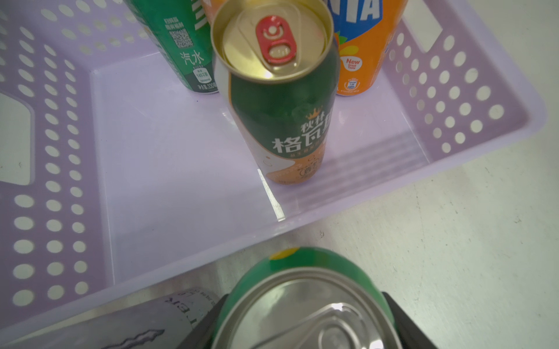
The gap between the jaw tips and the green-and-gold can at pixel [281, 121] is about 8.1 centimeters.
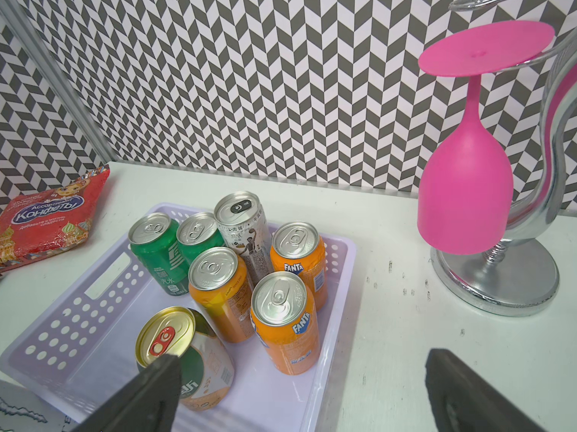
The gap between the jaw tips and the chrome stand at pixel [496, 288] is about 35.0 centimeters.
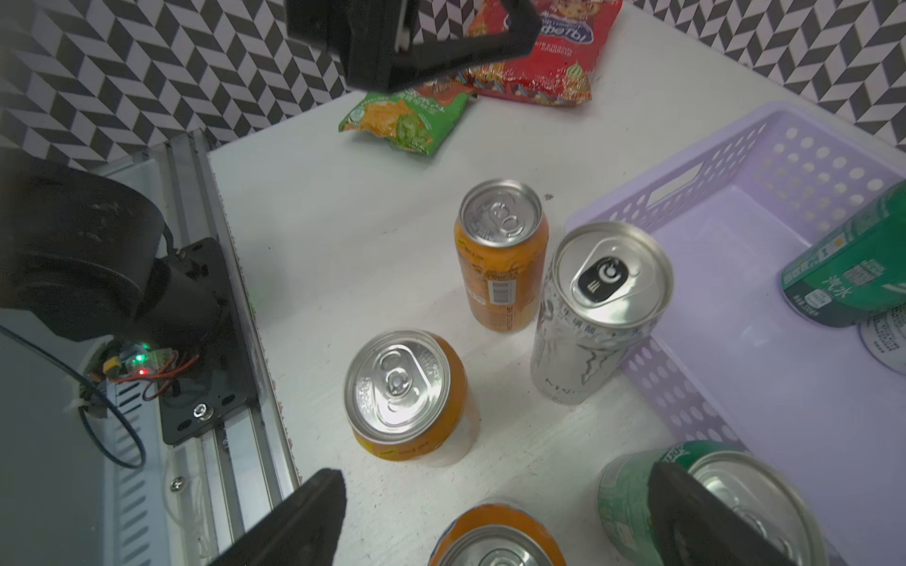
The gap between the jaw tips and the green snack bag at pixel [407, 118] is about 37.3 centimeters.
